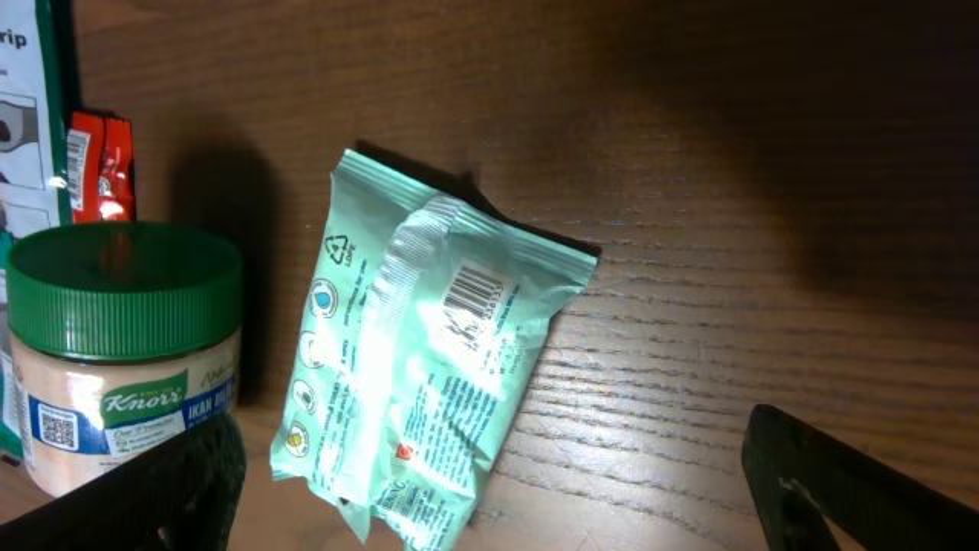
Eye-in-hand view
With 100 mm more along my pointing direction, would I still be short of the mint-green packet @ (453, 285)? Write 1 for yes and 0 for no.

0

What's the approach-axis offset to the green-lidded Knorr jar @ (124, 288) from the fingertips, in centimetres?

5.9 cm

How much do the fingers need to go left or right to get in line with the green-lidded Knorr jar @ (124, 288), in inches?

4.2 in to the left

